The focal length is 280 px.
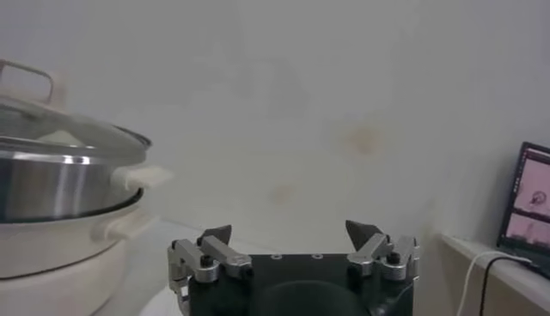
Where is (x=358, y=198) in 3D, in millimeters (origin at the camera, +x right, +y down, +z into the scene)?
(193, 84, 670)

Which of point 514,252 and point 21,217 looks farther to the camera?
point 514,252

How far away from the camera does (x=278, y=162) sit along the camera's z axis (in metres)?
0.666

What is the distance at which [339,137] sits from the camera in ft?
2.157

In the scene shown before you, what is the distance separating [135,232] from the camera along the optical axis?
1.066 ft

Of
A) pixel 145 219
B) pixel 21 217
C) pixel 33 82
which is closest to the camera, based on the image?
pixel 21 217

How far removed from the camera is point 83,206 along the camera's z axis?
0.285 meters

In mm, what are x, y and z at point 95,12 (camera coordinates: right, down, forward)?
(-428, -356, 661)

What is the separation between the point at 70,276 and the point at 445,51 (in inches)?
30.93

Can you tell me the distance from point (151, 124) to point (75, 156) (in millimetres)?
434

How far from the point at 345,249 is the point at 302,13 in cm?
55.8

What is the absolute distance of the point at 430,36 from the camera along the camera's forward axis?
0.634 m

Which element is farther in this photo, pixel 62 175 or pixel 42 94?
pixel 42 94

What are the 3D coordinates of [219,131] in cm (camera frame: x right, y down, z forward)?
(-13.6, -7.4, 66.9)

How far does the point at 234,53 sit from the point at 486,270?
66.5cm

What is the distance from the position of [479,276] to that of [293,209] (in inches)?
14.95

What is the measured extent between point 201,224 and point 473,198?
2.140 ft

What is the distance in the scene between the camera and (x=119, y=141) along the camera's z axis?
34.1 centimetres

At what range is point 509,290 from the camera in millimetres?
457

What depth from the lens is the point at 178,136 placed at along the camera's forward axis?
2.221 feet

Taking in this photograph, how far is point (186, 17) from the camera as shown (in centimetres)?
65.3

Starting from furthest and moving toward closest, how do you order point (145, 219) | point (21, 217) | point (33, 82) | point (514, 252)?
1. point (33, 82)
2. point (514, 252)
3. point (145, 219)
4. point (21, 217)
